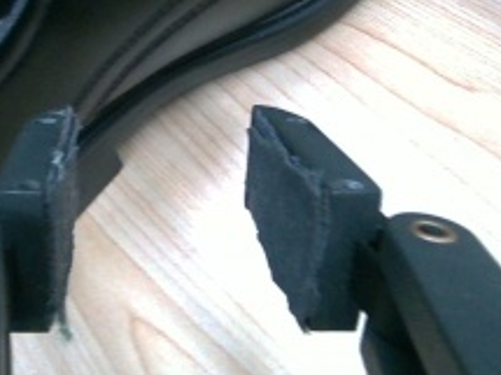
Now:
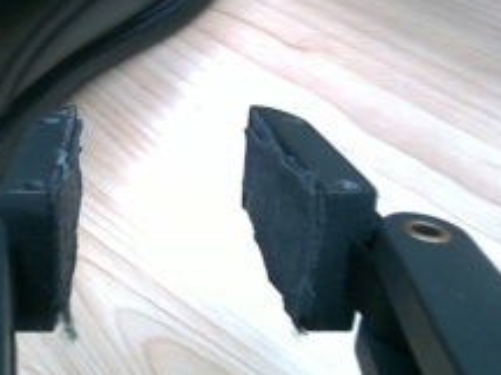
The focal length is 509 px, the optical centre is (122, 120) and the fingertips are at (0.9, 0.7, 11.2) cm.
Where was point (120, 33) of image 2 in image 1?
[232, 41]
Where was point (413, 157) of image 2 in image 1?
out of view
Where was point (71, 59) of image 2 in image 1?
[169, 68]
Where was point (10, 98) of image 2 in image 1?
[94, 114]
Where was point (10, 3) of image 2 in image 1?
out of view
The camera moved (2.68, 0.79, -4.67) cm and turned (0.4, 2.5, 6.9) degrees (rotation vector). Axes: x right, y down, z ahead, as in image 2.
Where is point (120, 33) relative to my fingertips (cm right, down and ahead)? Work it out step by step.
Same point in image 1: (232, 41)
Lens distortion: small
Corrected for the turn = (232, 41) rotated by (-0.4, -2.5, -6.9) degrees = (199, 34)
Parallax in x = 199 − 120 = 79 px
Pixels from centre = 199 − 122 = 77 px
Depth = (focal length × move right − pixels from centre × move ahead) ÷ parallax = (509 × 2.68 − 77 × (-4.67)) ÷ 79 = (1364.12 − (-359.59)) ÷ 79 = 1723.71 ÷ 79 = 21.8 cm
Right of the camera = (x − centre x) × depth ÷ focal length = (120 − 122) × 21.8 ÷ 509 = -0.1 cm
Down from the camera = (y − centre y) × depth ÷ focal length = (33 − 120) × 21.8 ÷ 509 = -3.7 cm
From the fingertips = (right, down, depth) − fingertips = (-0.1, -3.7, 21.8) − (0.9, 0.7, 11.2) = (-1.0, -4.4, 10.6) cm
If I closed now, would that point be between the fingertips? no
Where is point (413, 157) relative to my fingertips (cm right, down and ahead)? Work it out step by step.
Same point in image 1: out of view, so can't triangulate
Depth by eye ≈ 18.1 cm
Right of the camera ≈ 10.5 cm
Down from the camera ≈ 1.3 cm
From the fingertips = (right, down, depth) − fingertips = (10.5, 1.3, 18.1) − (0.9, 0.7, 11.2) = (9.6, 0.6, 6.9) cm
If I closed now, would that point be between the fingertips? no
